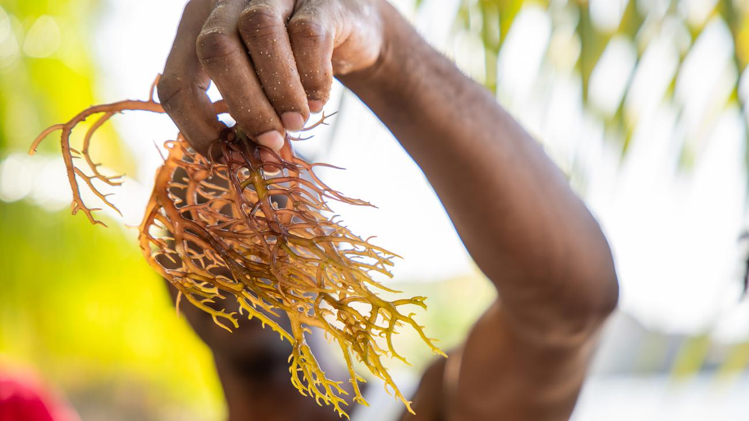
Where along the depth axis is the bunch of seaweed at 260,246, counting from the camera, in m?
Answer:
Depth: 0.391 metres.
